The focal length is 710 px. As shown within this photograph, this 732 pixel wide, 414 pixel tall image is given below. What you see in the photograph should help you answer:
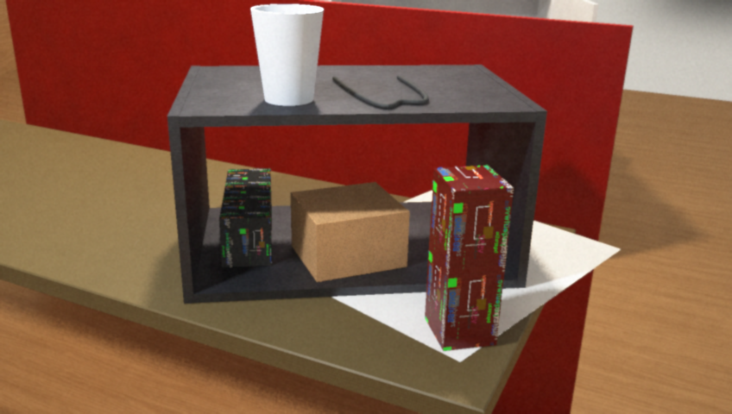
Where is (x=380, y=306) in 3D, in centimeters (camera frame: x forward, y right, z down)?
(91.6, 1.8, 12.9)

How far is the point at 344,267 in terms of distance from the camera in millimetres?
953

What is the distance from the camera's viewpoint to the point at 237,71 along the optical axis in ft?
3.468

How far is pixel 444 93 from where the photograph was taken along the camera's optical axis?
95.2 cm

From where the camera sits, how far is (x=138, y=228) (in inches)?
44.24

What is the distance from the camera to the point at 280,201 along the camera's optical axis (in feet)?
4.080

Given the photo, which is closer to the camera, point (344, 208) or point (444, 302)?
point (444, 302)

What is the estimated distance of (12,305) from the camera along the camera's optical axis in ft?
7.120

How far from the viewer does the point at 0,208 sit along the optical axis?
1188 mm

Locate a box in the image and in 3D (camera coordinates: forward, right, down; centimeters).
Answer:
(246, 218), at (95.5, -16.1, 1.6)

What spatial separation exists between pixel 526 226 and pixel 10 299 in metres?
1.848

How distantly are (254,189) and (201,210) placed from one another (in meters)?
0.083

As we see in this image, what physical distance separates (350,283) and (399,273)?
7.3 centimetres

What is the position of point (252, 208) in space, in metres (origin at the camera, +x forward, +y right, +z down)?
(0.988, -0.158, 0.002)

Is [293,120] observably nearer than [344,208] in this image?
Yes

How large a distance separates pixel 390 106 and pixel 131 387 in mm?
1277

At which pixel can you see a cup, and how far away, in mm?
[287, 51], 842 mm

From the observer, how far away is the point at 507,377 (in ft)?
2.679
